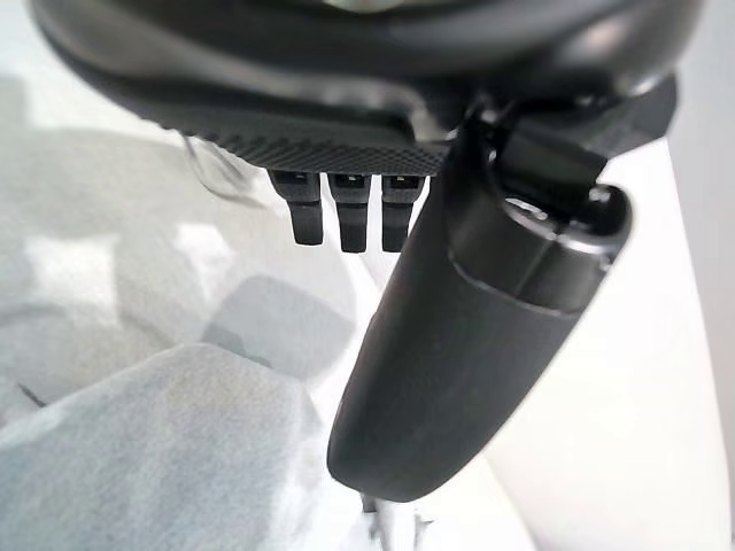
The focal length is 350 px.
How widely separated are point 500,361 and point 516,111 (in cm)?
4.2

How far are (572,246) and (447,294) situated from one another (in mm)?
21

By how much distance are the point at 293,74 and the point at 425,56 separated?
0.018 meters

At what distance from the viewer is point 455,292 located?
0.198ft

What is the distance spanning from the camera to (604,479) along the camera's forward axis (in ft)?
1.898

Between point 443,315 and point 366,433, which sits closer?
point 443,315

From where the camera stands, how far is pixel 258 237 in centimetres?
26.4

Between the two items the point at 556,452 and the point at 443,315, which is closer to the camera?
the point at 443,315

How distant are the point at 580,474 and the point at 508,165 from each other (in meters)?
0.700

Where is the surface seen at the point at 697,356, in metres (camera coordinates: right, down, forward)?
(0.371, 0.080, 0.411)

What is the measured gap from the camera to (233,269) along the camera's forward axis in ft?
0.790

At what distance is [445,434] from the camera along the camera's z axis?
78mm

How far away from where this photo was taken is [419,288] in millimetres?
65

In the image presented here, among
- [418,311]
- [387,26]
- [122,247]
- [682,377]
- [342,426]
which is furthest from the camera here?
[682,377]

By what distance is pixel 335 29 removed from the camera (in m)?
0.044

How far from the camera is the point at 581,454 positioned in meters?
0.559

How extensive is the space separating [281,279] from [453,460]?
0.710 ft

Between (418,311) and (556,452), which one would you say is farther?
(556,452)

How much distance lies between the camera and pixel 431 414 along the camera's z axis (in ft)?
0.246

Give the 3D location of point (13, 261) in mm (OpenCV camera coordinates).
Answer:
(-169, -13, 156)

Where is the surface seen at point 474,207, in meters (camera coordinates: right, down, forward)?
(0.014, -0.013, 0.054)

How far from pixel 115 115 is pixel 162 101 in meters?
0.209

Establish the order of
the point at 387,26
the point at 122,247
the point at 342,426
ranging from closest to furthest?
the point at 387,26
the point at 342,426
the point at 122,247
